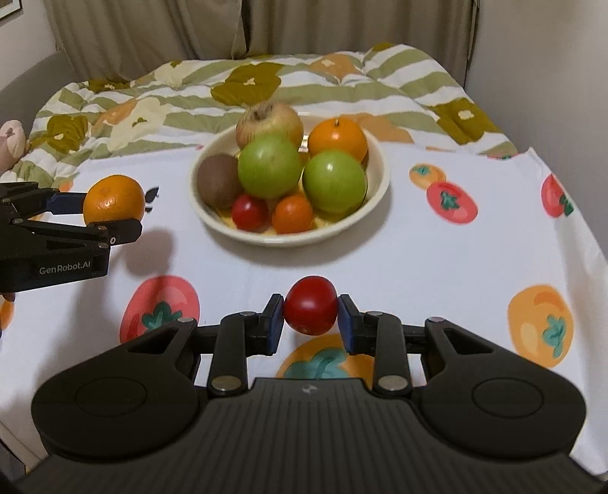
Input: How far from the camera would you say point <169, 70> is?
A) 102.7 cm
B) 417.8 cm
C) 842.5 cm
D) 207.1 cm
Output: A) 102.7 cm
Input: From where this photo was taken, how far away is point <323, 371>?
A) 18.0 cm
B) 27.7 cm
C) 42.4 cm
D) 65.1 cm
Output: A) 18.0 cm
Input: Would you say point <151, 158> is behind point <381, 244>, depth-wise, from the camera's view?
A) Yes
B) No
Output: A) Yes
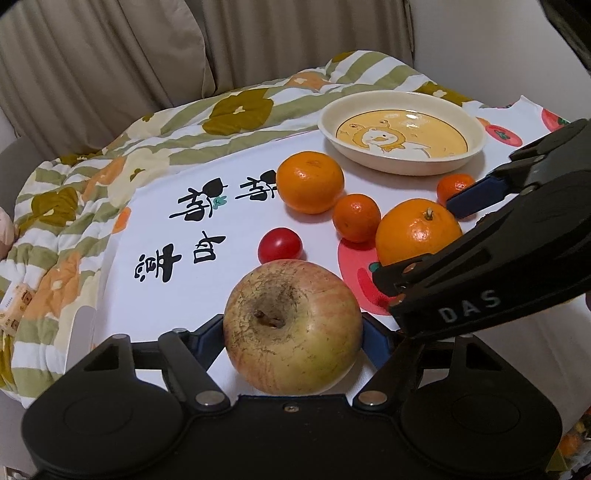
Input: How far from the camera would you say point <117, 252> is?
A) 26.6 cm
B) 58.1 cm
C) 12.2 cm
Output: A) 26.6 cm
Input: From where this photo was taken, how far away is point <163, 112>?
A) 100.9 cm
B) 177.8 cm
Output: A) 100.9 cm
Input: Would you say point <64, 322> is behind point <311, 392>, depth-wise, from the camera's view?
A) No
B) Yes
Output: B) Yes
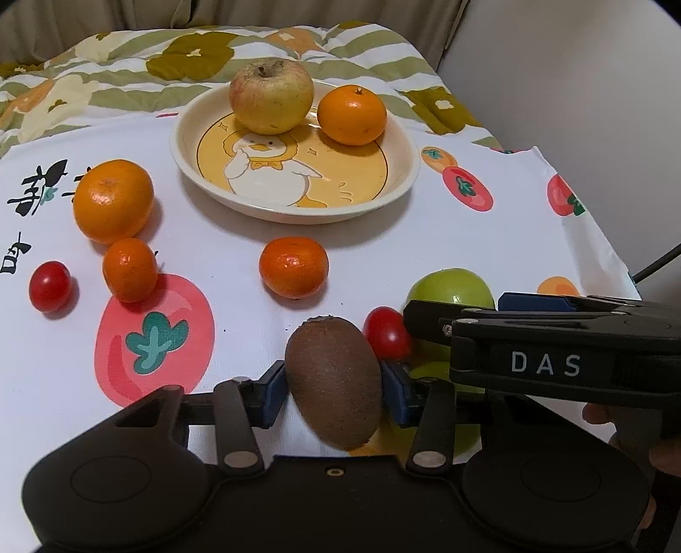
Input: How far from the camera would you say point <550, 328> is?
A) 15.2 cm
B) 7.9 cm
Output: B) 7.9 cm
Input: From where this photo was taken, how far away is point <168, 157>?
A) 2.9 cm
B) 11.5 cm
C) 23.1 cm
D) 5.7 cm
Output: C) 23.1 cm
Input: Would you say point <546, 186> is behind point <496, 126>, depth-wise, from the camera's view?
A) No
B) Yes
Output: A) No
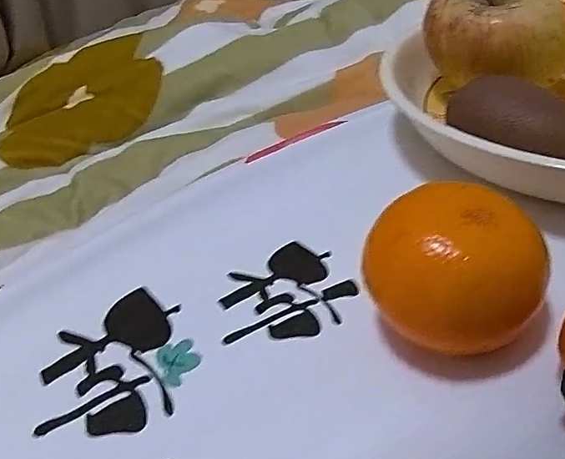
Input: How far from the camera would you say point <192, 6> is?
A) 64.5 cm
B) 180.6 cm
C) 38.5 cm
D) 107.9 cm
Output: D) 107.9 cm
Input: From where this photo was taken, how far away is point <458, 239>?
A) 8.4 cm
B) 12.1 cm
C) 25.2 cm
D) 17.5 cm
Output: D) 17.5 cm
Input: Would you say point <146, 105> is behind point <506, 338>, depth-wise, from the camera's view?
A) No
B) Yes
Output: B) Yes
